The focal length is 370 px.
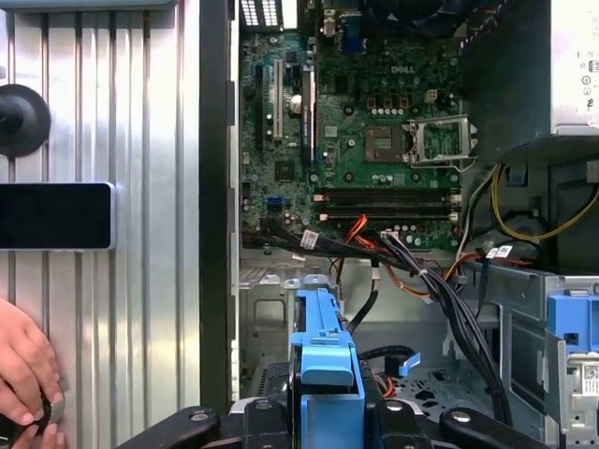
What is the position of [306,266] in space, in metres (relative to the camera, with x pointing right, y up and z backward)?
(0.010, -0.042, -0.420)

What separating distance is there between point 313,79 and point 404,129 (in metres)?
0.13

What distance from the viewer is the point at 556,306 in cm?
26.0

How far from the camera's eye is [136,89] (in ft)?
1.41

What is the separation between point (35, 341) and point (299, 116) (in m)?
0.39

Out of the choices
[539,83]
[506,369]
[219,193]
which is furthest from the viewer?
[506,369]

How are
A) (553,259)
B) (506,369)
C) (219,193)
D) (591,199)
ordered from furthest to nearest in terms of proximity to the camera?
(553,259)
(591,199)
(506,369)
(219,193)

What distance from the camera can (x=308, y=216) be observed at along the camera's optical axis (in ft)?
1.36

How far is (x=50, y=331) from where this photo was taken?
43.1 cm

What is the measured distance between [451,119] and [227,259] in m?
0.29

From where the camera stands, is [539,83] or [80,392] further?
[80,392]

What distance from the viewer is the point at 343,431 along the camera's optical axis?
0.12 metres

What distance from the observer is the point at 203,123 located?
257mm

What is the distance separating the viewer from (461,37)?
0.41 m

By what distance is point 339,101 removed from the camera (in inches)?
16.36

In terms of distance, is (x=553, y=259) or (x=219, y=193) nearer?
(x=219, y=193)

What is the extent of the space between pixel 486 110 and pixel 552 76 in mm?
93

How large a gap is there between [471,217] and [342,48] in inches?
9.37

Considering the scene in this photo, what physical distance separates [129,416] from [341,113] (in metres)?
0.43

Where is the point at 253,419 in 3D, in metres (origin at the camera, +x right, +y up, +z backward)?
(-0.012, -0.053, -0.103)

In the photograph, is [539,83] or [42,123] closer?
[539,83]

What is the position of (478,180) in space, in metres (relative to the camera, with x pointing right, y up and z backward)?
(0.208, 0.056, -0.424)

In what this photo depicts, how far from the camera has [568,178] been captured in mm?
394
